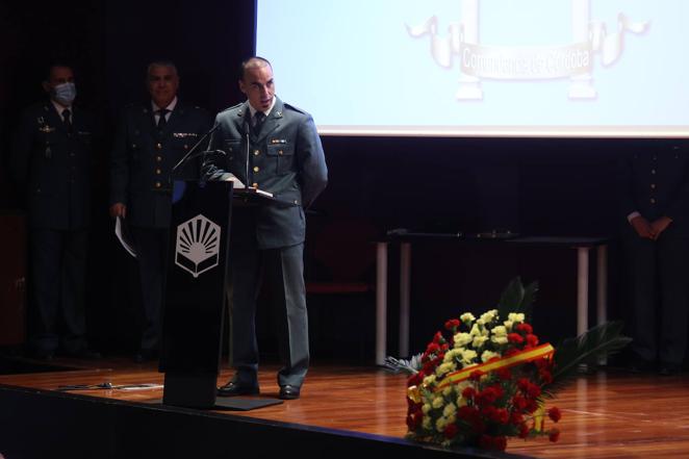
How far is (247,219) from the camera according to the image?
30.0 ft

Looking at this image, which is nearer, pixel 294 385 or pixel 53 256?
pixel 294 385

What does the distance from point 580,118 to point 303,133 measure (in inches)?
84.1

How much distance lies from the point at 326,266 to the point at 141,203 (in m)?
1.24

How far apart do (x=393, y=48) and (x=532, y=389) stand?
221 inches

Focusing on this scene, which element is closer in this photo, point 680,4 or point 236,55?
point 680,4

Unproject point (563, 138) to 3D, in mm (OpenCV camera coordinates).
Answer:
(1228, -508, 11722)

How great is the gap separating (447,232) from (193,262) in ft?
12.0

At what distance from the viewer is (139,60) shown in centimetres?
1306

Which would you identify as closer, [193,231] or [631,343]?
[193,231]

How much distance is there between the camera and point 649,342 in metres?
11.2

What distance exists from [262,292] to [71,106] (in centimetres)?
160

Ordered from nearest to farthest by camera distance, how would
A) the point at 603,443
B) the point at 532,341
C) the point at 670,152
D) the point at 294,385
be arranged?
the point at 532,341 < the point at 603,443 < the point at 294,385 < the point at 670,152

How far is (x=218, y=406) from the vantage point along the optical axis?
27.4 ft

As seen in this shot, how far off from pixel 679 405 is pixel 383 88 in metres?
3.13

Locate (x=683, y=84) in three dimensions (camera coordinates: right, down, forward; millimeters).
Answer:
(1681, -718, 10375)

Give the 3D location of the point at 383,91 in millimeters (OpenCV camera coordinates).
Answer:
(216, -766, 11568)

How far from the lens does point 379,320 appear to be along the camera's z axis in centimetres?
1180

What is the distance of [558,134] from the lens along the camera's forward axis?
10837 millimetres

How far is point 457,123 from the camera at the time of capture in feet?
36.9

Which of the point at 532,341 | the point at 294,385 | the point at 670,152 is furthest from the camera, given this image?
the point at 670,152

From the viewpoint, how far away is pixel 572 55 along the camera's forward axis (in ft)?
35.5

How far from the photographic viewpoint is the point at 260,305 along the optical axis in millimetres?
12825
